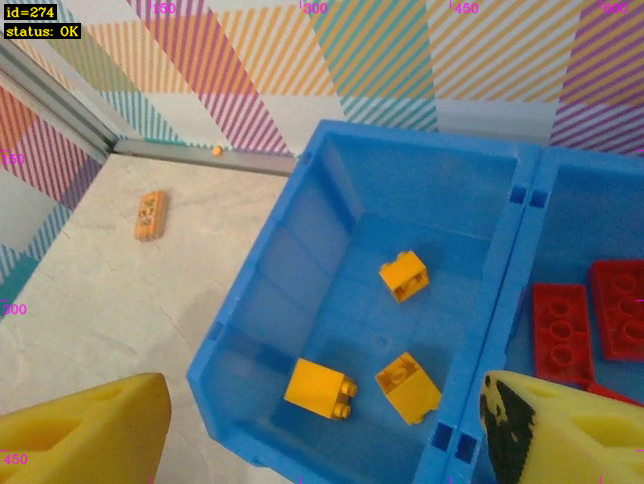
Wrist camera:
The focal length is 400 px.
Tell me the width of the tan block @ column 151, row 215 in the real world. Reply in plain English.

The tan block @ column 151, row 215 has a width of 3.3 centimetres.

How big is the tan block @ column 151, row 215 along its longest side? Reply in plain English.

The overall length of the tan block @ column 151, row 215 works out to 6.2 centimetres.

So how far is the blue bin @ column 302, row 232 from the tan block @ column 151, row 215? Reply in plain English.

The real-world distance between the blue bin @ column 302, row 232 and the tan block @ column 151, row 215 is approximately 24.4 centimetres.

